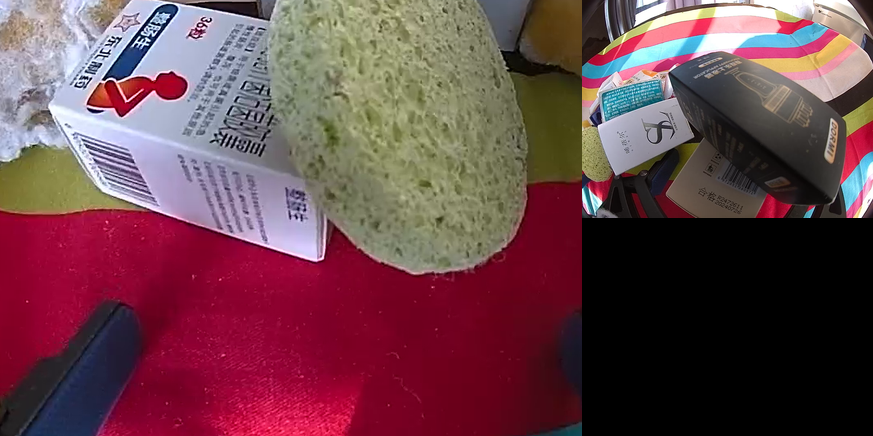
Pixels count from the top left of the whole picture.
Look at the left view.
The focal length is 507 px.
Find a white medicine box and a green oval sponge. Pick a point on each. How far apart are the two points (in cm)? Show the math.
White medicine box: at (189, 134), depth ≈ 9.6 cm
Green oval sponge: at (401, 109), depth ≈ 8.6 cm
Gap in the image plane ≈ 4.0 cm
Depth gap = 9.6 - 8.6 = 1.0 cm
Total distance = √(gap in the image plane² + depth gap²) = √(4.0² + 1.0²) = 4.1 cm
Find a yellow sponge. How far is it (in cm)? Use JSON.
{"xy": [13, 52], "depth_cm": 10.8}
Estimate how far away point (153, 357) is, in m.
0.105
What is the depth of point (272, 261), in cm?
12.0
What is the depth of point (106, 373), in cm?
8.9
